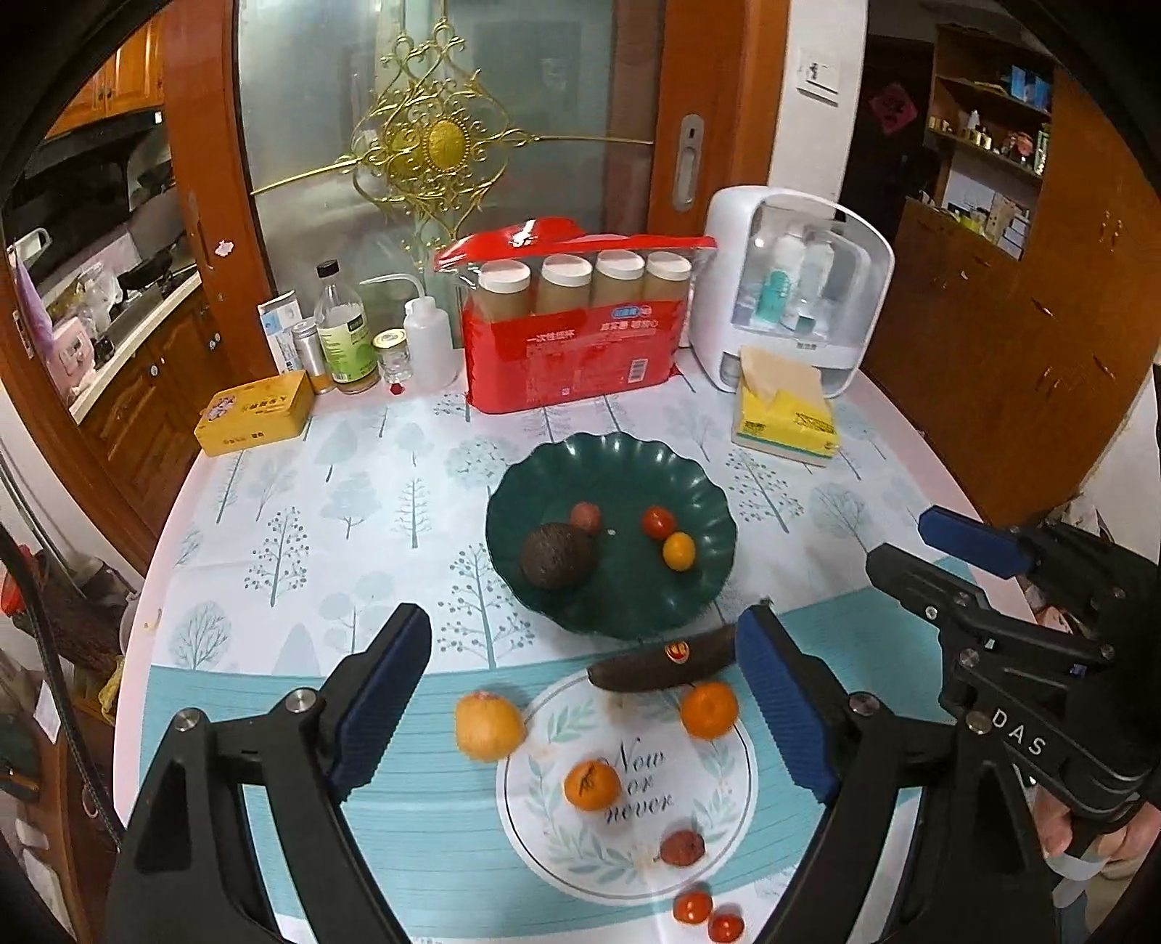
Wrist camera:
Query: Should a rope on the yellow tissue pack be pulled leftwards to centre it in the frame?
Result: yes
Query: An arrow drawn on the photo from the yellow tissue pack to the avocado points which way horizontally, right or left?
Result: left
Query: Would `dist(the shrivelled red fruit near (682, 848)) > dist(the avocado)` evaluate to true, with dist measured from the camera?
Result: no
